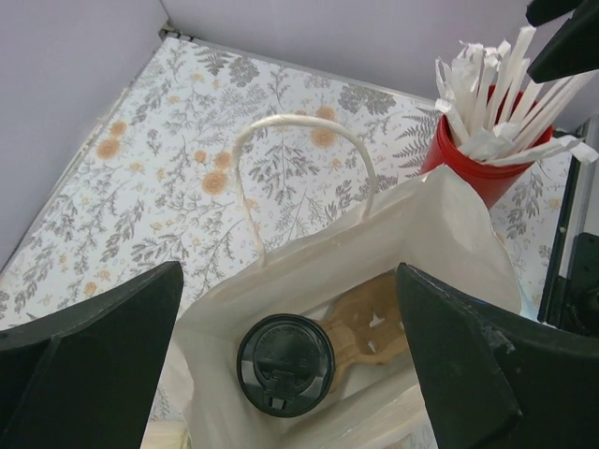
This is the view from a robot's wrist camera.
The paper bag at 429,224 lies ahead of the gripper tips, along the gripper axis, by 4 inches.
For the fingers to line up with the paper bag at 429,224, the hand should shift 4 inches right.
